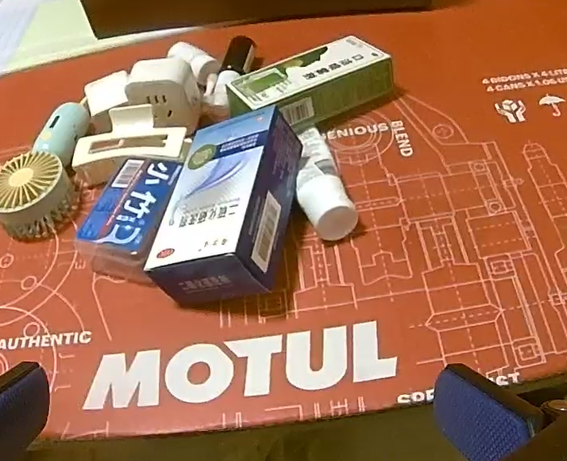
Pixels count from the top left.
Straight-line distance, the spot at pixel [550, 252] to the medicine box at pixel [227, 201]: 20 centimeters.
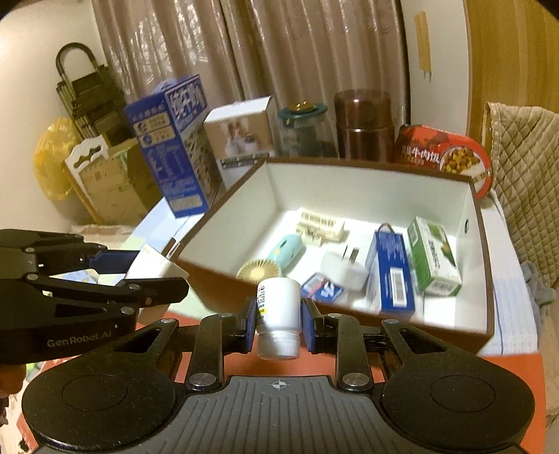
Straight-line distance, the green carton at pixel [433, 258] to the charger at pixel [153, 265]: 31 centimeters.
